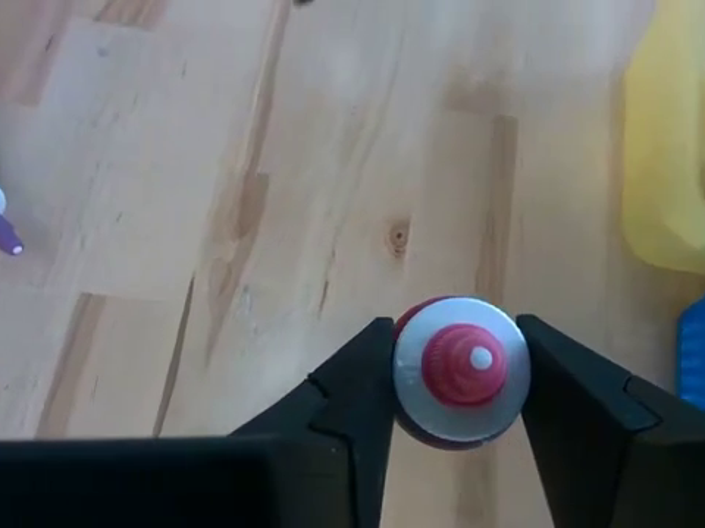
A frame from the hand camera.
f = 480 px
Quick one: depth of the red cap seen at (466, 354)? Reply in plain English.
Answer: 8.8 cm, roughly.
gripper aperture needed for the red cap seen at (466, 354)? Reply in plain English.
Answer: It measures about 1.5 cm.
